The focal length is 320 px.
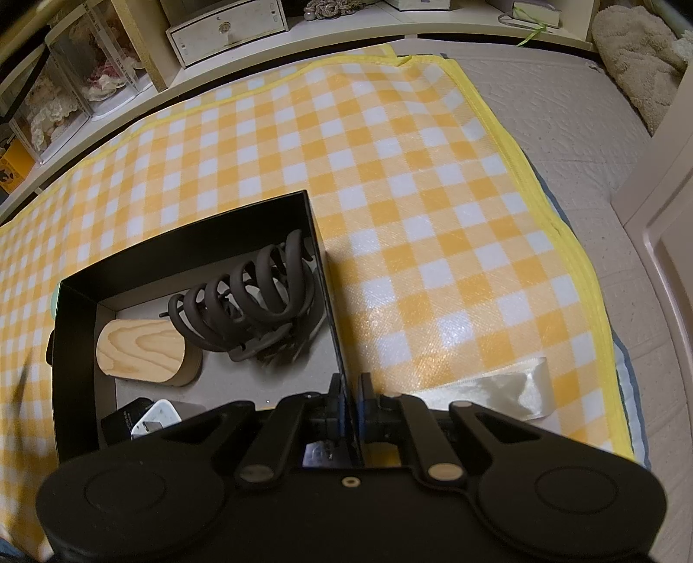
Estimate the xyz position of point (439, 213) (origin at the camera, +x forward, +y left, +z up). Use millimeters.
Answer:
(221, -63, 63)

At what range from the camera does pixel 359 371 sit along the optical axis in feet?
0.636

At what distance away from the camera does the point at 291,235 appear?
0.529 feet

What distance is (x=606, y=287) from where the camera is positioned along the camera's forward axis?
214 millimetres

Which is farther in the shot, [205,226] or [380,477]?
[205,226]

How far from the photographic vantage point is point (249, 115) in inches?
10.87

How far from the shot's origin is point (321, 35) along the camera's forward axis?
1.065ft

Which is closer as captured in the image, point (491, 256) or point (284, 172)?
point (491, 256)

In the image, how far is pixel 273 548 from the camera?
0.037m

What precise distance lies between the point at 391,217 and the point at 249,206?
105mm

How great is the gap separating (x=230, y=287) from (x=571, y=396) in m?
0.212

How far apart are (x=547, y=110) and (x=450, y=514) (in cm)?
40.9

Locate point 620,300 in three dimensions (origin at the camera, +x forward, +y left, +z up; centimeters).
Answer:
(20.9, -23.4, 0.0)

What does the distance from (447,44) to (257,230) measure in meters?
0.401

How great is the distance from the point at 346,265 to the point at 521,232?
0.415 feet

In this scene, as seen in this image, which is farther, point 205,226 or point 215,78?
point 215,78

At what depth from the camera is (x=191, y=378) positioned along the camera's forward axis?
19.8 cm

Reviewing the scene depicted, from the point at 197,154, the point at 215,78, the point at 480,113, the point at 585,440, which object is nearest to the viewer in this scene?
the point at 585,440

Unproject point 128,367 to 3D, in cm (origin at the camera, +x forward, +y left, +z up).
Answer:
(18.6, 15.9, -4.8)

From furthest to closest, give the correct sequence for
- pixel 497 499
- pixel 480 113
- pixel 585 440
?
pixel 480 113, pixel 585 440, pixel 497 499

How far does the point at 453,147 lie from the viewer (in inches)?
9.27

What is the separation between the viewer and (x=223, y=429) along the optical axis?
7.0 cm

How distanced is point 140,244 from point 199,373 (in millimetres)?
96
